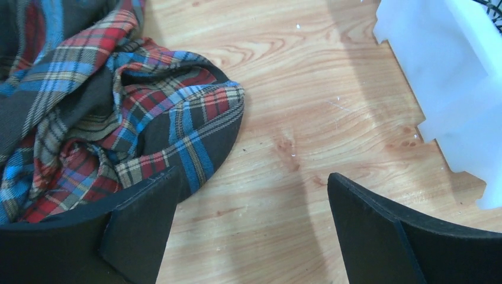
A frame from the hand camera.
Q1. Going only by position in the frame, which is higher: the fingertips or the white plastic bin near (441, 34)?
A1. The white plastic bin near (441, 34)

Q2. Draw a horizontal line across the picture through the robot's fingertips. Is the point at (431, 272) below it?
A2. Yes

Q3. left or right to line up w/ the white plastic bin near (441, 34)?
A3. Right

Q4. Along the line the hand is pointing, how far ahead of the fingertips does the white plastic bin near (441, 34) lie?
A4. 0.069 m

